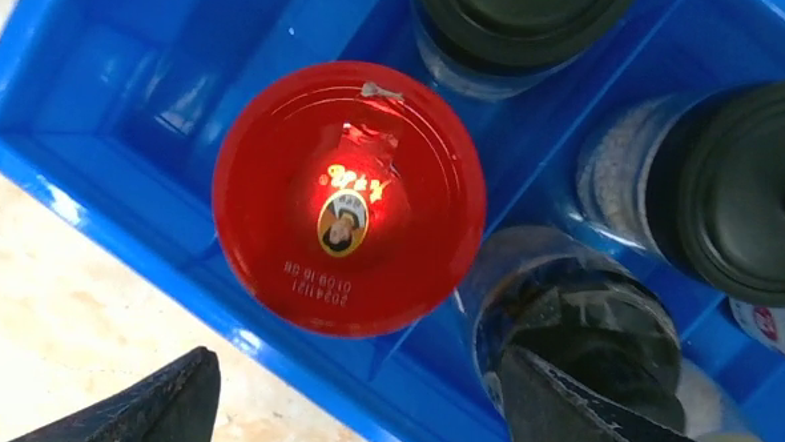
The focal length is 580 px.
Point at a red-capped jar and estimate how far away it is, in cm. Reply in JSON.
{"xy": [351, 201], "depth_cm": 13.5}
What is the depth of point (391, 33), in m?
0.25
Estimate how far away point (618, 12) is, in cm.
14.6
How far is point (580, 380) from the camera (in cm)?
14.9
